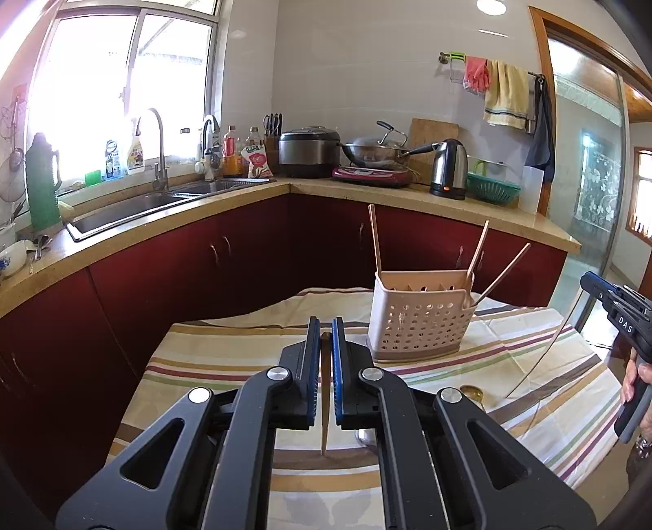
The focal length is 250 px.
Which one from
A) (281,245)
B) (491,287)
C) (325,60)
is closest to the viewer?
(491,287)

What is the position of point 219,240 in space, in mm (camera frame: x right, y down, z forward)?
(-319, -68, 698)

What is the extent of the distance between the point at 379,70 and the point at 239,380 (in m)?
1.511

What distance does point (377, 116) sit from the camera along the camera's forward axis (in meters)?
1.198

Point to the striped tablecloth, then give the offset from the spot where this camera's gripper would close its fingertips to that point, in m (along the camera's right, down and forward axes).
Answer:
[212, 367], offset (-0.189, 0.139, 0.230)

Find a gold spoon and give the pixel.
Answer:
[473,394]

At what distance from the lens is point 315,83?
1.270 meters

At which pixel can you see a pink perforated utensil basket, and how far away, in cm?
[420,322], 35.8 cm

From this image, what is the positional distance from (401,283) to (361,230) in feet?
1.709

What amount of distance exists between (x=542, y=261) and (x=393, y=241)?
1.817 feet

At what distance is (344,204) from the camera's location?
34.78 inches

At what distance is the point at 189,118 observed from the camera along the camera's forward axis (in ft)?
3.499

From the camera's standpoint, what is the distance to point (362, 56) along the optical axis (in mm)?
1068

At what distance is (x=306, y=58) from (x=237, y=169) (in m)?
0.909

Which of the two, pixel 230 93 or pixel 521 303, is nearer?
pixel 521 303

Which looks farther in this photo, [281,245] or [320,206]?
[281,245]

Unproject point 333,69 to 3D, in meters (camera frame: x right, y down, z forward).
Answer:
(0.046, -1.163, 1.177)

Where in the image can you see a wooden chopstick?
[324,408]

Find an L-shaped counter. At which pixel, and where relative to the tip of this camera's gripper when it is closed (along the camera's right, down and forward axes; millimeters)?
[367, 192], offset (139, -275, 691)

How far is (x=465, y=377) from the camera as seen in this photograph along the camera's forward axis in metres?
0.348

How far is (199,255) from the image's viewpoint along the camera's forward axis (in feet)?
2.112

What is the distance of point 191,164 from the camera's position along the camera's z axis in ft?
3.525
